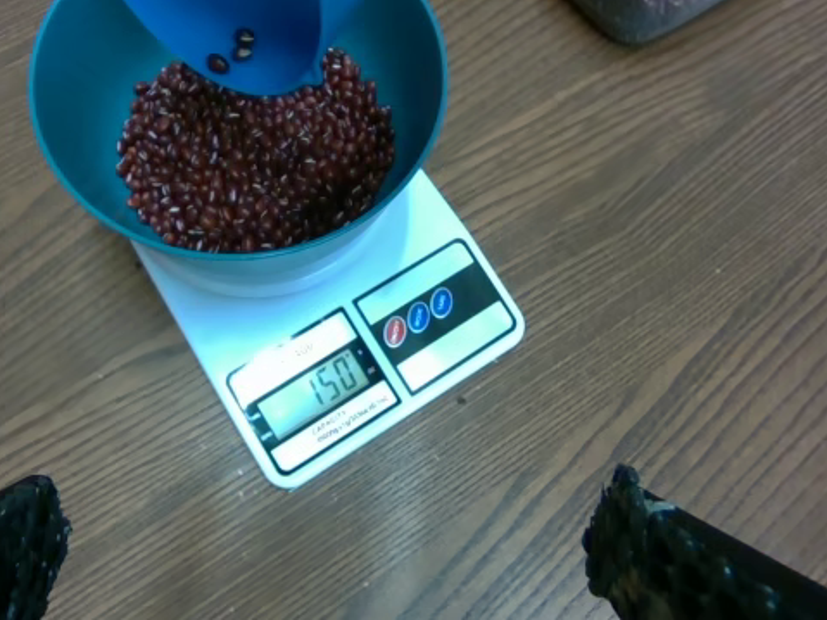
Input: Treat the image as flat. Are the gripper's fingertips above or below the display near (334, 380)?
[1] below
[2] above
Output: 1
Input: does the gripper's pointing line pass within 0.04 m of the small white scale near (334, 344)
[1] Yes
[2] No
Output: 2
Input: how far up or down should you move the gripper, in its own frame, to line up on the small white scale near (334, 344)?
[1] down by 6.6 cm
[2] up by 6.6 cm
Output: 1
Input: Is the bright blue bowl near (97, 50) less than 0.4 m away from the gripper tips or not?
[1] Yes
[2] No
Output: 1
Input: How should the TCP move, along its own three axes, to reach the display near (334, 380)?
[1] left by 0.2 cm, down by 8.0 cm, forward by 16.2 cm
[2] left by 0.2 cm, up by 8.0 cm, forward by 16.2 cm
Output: 1
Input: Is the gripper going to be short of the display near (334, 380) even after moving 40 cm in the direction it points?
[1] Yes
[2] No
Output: 2
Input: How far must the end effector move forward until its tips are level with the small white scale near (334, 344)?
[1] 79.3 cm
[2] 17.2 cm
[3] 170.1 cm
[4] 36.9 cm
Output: 2
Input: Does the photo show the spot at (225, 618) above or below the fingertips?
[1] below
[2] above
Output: 1
